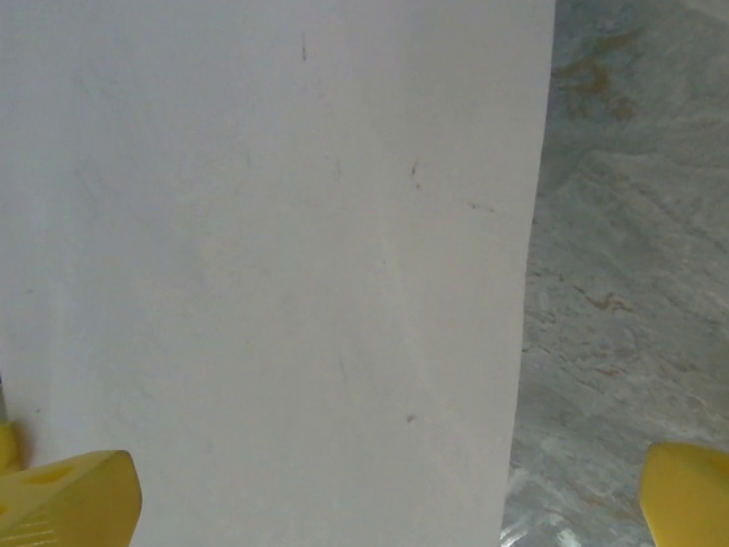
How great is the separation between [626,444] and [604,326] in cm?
3.7

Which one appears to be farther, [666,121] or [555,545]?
[555,545]

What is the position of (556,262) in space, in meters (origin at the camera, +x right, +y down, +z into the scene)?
(0.047, -0.003, 0.122)

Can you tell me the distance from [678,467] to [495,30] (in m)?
0.088

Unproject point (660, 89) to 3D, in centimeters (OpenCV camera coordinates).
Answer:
(4.6, -2.9, 7.7)

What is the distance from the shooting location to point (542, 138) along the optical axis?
0.350ft

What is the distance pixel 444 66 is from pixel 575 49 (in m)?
0.037

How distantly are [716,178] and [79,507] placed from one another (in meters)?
0.110

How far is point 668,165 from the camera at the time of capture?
8.2 centimetres

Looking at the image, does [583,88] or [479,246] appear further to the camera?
[479,246]

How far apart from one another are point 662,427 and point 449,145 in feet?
0.275

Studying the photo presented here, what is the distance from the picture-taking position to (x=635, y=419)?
12.1 centimetres

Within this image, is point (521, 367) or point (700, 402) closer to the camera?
point (700, 402)

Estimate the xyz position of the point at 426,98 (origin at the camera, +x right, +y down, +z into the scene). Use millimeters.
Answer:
(16, -44, 129)

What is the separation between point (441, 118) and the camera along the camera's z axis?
12.7 cm

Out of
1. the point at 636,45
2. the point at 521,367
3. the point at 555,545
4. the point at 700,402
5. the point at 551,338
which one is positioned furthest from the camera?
the point at 555,545

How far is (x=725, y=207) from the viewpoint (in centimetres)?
7.6

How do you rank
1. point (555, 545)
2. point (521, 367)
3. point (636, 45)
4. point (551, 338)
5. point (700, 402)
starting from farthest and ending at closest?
point (555, 545) → point (521, 367) → point (551, 338) → point (700, 402) → point (636, 45)

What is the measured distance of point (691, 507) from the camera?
0.078 m

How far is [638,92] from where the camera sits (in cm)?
8.1

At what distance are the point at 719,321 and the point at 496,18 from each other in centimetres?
7.1

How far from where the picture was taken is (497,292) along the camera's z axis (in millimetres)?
147

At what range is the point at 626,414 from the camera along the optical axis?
124 millimetres
